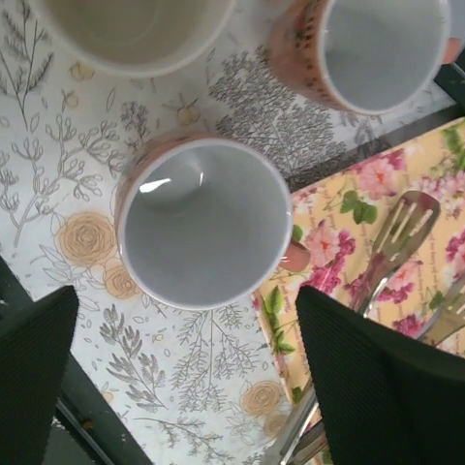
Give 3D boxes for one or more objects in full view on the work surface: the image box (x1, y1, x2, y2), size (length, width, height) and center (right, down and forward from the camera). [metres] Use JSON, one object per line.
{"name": "white mug", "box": [114, 133, 310, 310], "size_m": [0.100, 0.080, 0.105], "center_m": [-0.016, -0.021, 0.234]}

